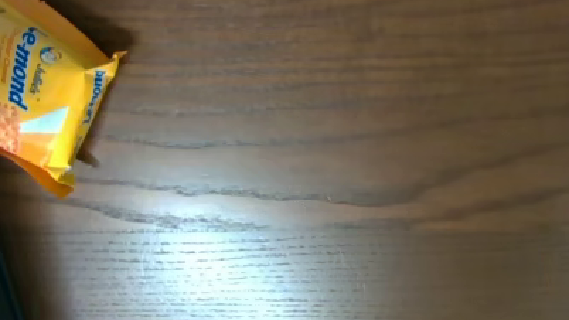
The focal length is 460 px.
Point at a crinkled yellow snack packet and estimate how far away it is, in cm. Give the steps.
Location: (40, 72)
Edges: (4, 154), (57, 13)
Size in the image = sqrt((57 - 4)**2 + (154 - 13)**2) = 151 px
True size ~ 6.9 cm
Distance = focal length * true size / size in the image = 460 * 6.9 / 151 = 21.0 cm
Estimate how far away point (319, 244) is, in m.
0.252
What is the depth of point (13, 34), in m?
0.194
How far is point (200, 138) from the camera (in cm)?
23.2
